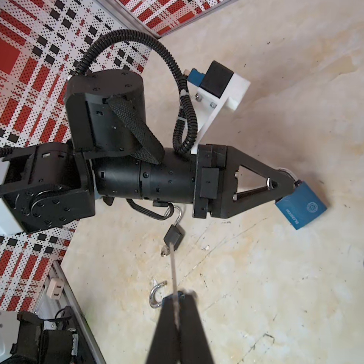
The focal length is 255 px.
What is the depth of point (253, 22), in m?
0.474
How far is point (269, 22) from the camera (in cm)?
44.0
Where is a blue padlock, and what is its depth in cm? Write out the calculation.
Position in the image: (301, 208)
Opposite edges: (286, 217), (315, 193)
Size in pixels = √((315 − 286)² + (217 − 193)²) = 38 px
Actual size ≈ 3.8 cm
Depth = focal length × actual size ÷ size in pixels = 255 × 3.8 ÷ 38 = 25.5 cm
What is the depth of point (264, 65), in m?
0.410
